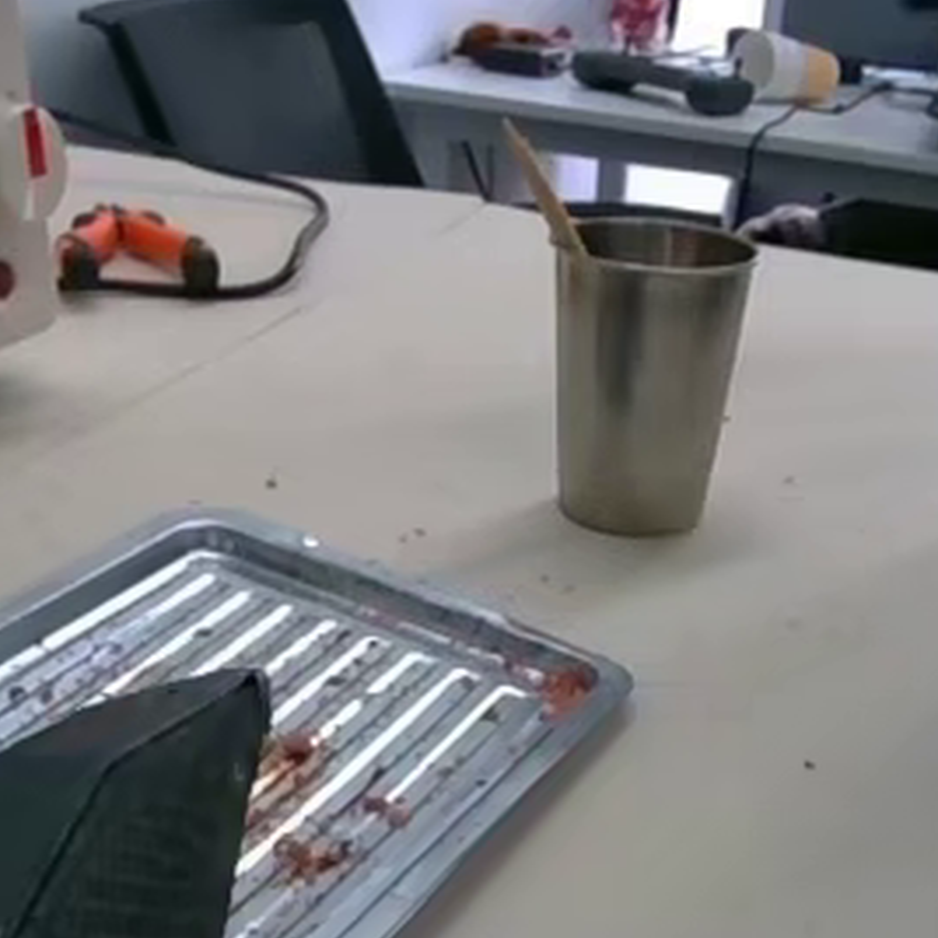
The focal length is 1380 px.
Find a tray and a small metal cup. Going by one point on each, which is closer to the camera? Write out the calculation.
Tray: pixel (425, 708), depth ~ 32.5 cm
Small metal cup: pixel (652, 306), depth ~ 40.0 cm
Compare the depths: 32.5 < 40.0
Closer: tray
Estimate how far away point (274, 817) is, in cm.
28.4
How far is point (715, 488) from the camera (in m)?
0.47
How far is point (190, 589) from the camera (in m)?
0.37
